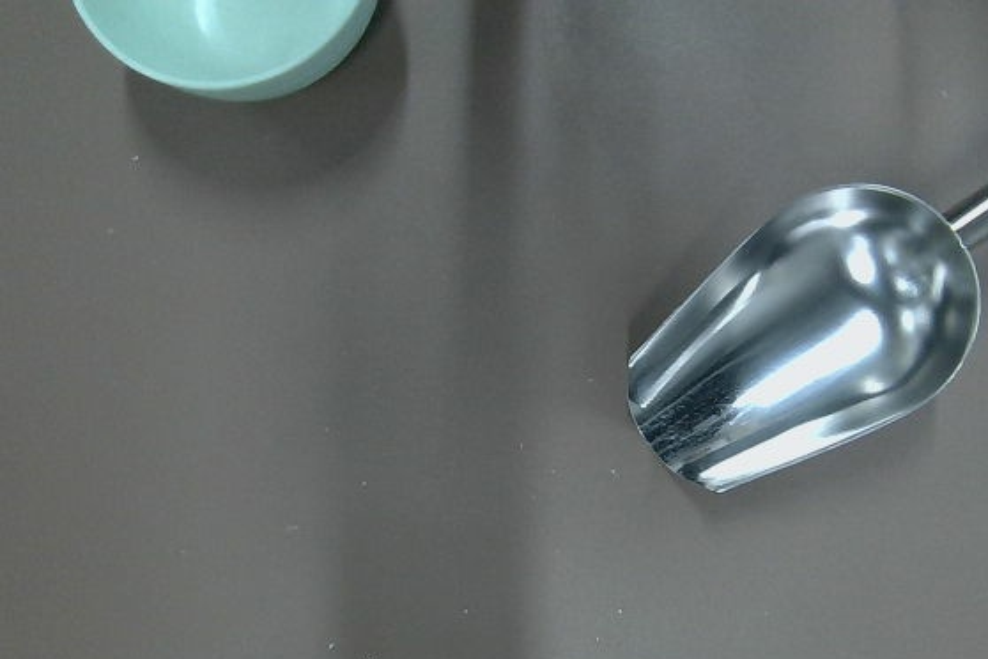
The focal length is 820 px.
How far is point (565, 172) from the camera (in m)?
0.377
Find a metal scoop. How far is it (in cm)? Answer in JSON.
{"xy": [840, 317], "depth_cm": 34.5}
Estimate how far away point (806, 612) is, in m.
0.368
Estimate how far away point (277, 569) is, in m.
0.379
